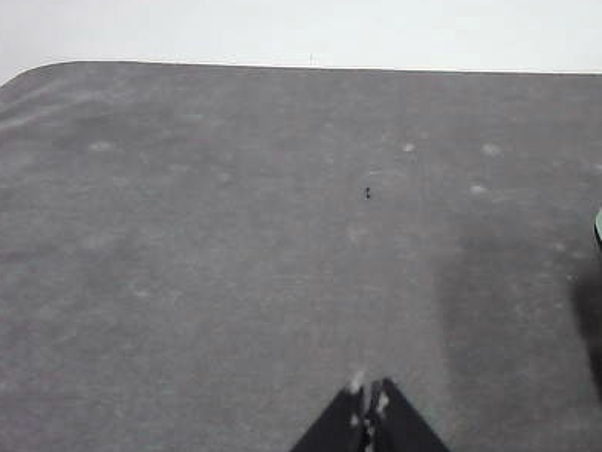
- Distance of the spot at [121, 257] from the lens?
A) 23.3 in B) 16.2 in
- B
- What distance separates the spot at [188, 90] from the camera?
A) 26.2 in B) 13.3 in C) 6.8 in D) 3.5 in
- A
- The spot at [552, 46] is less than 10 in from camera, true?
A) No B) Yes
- A
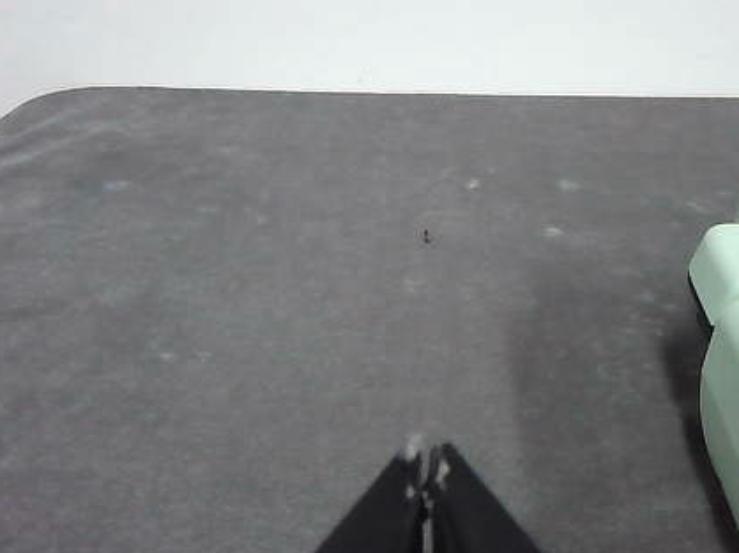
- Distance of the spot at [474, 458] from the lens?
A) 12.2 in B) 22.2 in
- A
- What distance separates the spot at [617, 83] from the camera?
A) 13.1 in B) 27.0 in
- B
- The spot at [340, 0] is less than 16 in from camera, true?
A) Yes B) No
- B
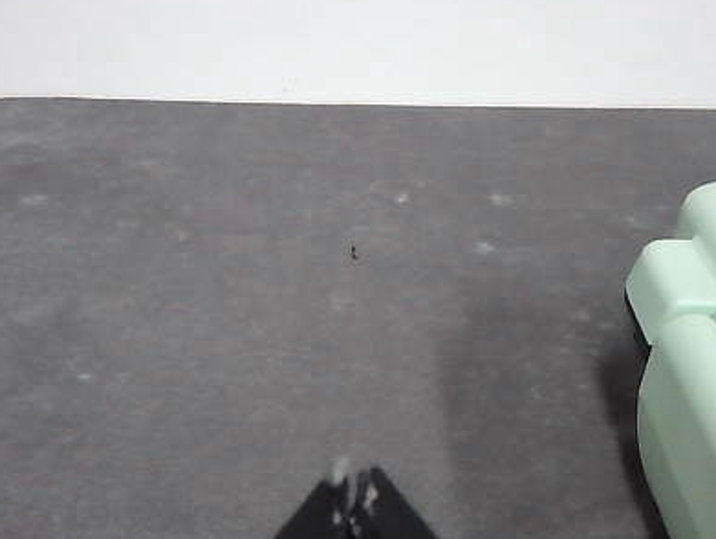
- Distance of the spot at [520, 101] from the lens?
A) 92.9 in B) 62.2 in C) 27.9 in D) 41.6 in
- C
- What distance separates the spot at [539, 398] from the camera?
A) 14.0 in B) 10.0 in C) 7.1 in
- A
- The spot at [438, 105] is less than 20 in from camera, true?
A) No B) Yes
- A
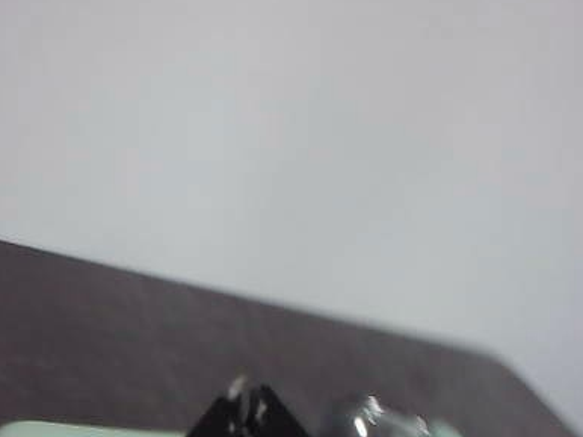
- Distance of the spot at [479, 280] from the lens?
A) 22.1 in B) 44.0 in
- B
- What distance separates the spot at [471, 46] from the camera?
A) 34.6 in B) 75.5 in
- A
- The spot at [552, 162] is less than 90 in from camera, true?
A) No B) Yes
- B
